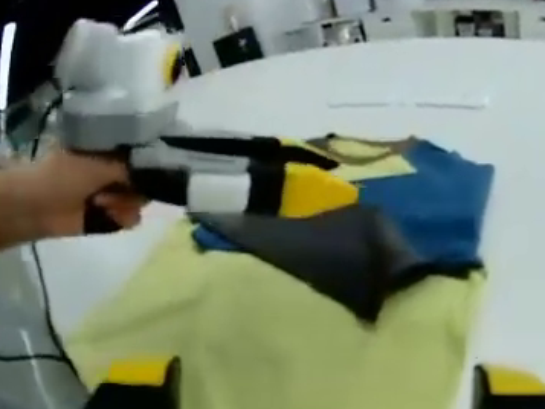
Operator: Report the point-to-point distance between point (113, 229) and point (258, 333). Use centimetres.
Robot: Around 13.4cm, point to point.
Operator: the depth at the garment at (322, 280)? Use centimetres.
Robot: 25.6cm, roughly.
Operator: Tell me how far into the scene point (382, 115) sits, measured from the camera. Use centimetres.
Robot: Maybe 47.2cm.
